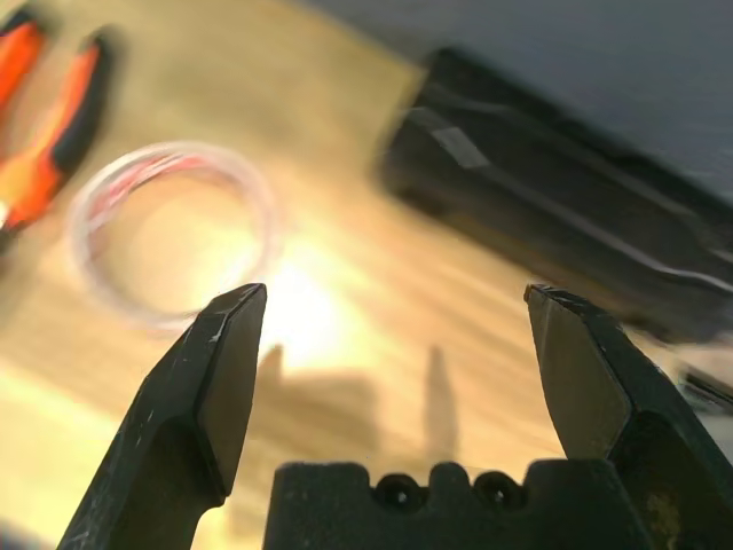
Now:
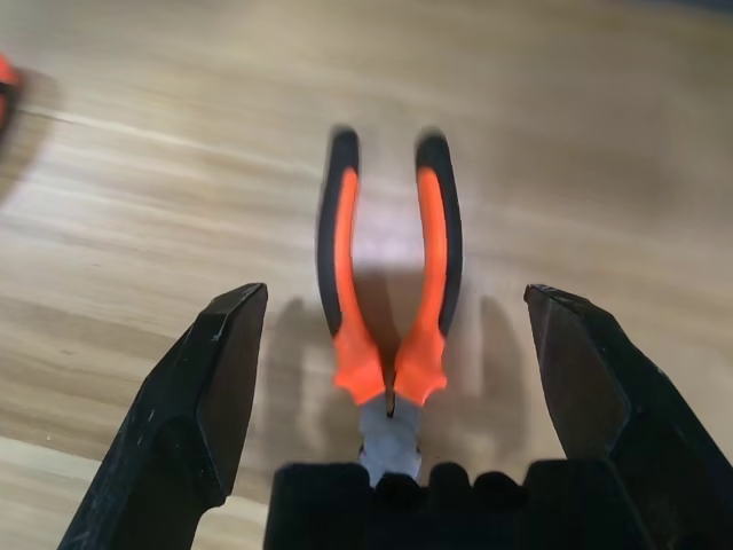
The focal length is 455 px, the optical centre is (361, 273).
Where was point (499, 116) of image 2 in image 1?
[163, 37]
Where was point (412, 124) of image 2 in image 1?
[93, 21]
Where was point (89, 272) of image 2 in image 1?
out of view
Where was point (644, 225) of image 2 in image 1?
[243, 140]
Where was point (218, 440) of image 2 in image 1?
on the gripper
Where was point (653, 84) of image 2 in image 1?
[284, 50]
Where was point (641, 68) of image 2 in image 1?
[280, 38]
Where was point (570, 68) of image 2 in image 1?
[229, 22]
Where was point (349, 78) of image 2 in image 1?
out of view
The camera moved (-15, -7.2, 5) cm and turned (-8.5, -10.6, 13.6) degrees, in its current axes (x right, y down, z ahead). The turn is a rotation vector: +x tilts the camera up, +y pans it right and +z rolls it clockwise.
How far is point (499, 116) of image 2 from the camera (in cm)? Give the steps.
Same point in image 1: (163, 37)
Lens distortion: small
Corrected for the turn = (163, 37) rotated by (8.5, 10.6, -13.6) degrees = (187, 12)
Shift in x = 187 − 499 = -312 px
Pixels from centre = 187 − 361 = -174 px
Depth = (focal length × move right − pixels from centre × move ahead) ÷ shift = (455 × (-15) − (-174) × 5) ÷ (-312) = (-6825 − (-870)) ÷ (-312) = -5955 ÷ (-312) = 19.1 cm
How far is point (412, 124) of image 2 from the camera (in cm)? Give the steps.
Same point in image 1: (93, 21)
Lens distortion: small
Corrected for the turn = (93, 21) rotated by (8.5, 10.6, -13.6) degrees = (123, 19)
Shift in x = 123 − 412 = -289 px
Pixels from centre = 123 − 361 = -238 px
Depth = (focal length × move right − pixels from centre × move ahead) ÷ shift = (455 × (-15) − (-238) × 5) ÷ (-289) = (-6825 − (-1190)) ÷ (-289) = -5635 ÷ (-289) = 19.5 cm
